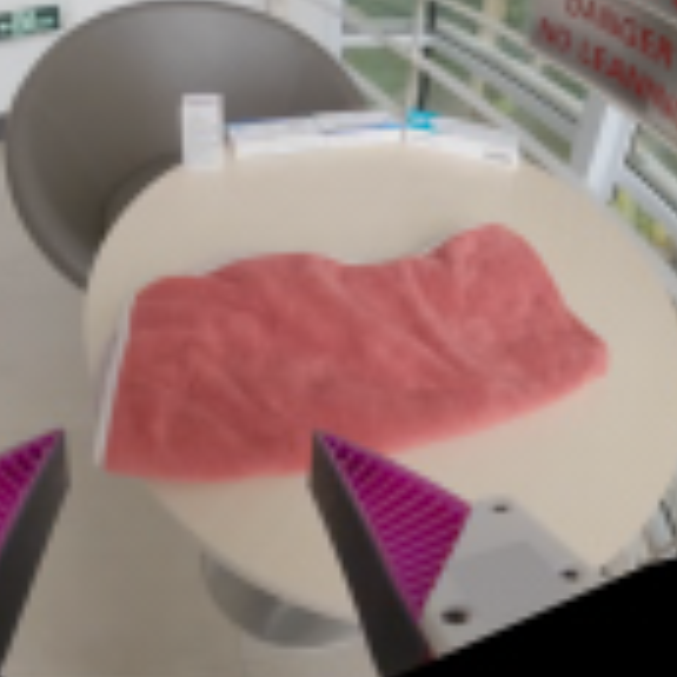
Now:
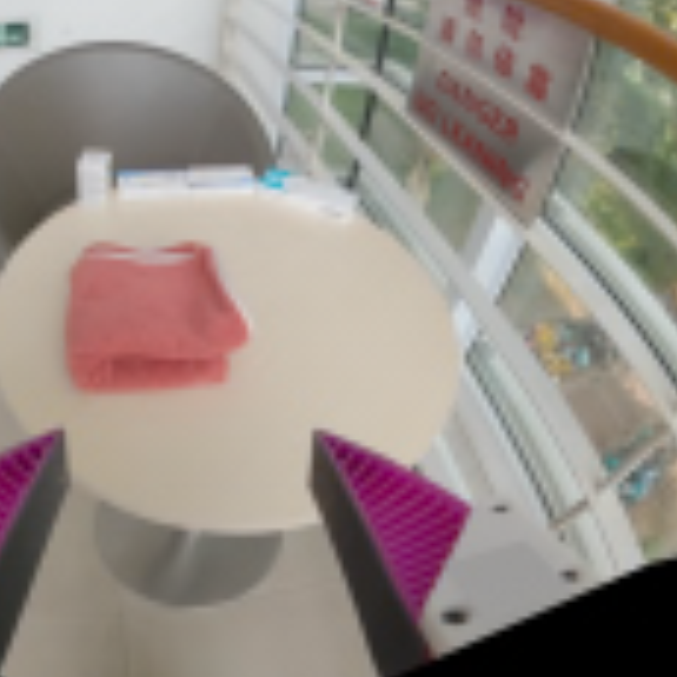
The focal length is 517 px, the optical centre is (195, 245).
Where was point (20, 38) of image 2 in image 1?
[52, 22]
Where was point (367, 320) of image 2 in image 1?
[587, 283]
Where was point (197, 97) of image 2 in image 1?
[273, 50]
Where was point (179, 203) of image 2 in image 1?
[314, 155]
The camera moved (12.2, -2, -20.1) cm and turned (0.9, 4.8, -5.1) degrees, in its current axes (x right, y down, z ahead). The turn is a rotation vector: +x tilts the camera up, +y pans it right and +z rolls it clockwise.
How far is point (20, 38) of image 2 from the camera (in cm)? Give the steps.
Same point in image 1: (52, 22)
Lens distortion: too large to triangulate
Estimated depth ≈ 230.0 cm
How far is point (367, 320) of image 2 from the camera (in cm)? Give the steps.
Same point in image 1: (587, 283)
Lens distortion: too large to triangulate
Estimated depth ≈ 61.7 cm
